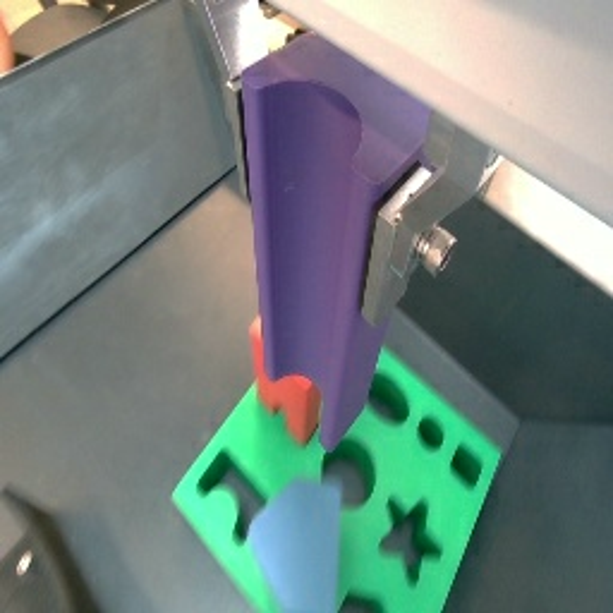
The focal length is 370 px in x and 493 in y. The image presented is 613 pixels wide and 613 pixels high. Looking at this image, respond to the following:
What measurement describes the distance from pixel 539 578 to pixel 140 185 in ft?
1.881

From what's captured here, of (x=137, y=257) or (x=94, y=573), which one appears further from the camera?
(x=137, y=257)

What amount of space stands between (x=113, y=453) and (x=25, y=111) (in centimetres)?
34.2

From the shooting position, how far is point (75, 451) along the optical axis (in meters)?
0.410

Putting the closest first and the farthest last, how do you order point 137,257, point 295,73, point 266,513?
point 295,73
point 266,513
point 137,257

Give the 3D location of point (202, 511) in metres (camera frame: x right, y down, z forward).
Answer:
(-0.089, 0.141, 0.340)

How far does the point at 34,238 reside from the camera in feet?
1.535

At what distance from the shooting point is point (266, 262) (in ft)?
0.566

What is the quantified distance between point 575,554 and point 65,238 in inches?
23.97

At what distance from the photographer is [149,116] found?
0.543 metres

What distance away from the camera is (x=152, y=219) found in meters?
0.542

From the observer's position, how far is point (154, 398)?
440 millimetres

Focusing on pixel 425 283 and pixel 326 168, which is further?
pixel 425 283

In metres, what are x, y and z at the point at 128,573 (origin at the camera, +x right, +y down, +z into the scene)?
(-0.167, 0.196, 0.361)

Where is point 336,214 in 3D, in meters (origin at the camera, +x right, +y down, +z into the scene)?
(0.015, -0.027, 0.148)

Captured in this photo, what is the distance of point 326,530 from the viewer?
24.3cm

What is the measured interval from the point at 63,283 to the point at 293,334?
41.1 centimetres

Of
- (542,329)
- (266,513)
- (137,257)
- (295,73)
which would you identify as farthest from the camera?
(137,257)

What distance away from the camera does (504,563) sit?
1.122ft

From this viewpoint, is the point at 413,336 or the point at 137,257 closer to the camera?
the point at 413,336

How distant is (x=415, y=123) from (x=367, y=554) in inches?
11.67

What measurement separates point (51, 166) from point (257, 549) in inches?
17.97

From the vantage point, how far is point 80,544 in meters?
0.371
